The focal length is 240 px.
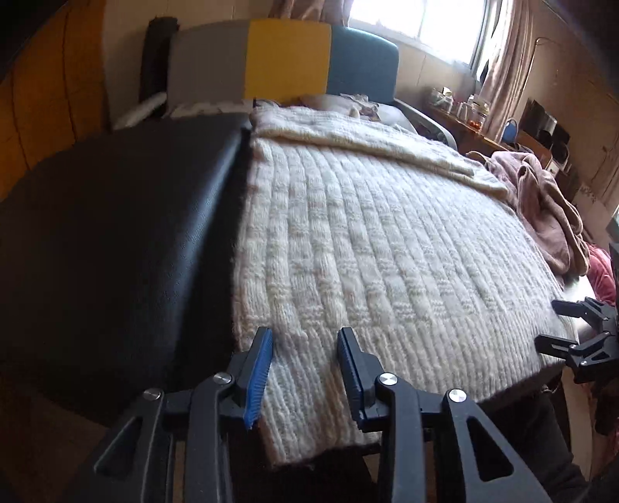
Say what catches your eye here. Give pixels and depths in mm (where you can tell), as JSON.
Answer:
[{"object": "cream knit sweater", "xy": [387, 247], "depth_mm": 173}, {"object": "cluttered shelf", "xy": [464, 108], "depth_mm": 977}, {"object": "pink knit garment", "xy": [541, 201]}]

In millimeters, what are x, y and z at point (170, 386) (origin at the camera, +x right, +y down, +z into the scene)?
(-77, 67, 110)

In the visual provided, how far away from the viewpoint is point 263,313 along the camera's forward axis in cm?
12.3

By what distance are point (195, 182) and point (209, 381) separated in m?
0.23

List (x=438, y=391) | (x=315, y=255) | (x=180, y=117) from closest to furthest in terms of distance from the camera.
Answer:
(x=438, y=391)
(x=315, y=255)
(x=180, y=117)

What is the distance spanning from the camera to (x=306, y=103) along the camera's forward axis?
0.86m

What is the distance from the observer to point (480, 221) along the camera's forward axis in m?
0.24

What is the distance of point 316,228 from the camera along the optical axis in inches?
6.86

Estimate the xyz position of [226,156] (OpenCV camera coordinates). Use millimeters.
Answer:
(-104, -151, 279)

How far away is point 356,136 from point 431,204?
14.9cm

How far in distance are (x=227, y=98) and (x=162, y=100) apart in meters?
0.31

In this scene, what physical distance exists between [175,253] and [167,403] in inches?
5.21

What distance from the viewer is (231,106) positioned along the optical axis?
2.289ft

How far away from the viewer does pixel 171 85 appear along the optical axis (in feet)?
2.35

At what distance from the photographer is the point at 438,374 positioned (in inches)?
4.40

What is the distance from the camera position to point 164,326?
0.13m

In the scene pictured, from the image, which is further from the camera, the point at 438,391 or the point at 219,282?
the point at 219,282

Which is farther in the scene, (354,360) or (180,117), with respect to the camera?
(180,117)
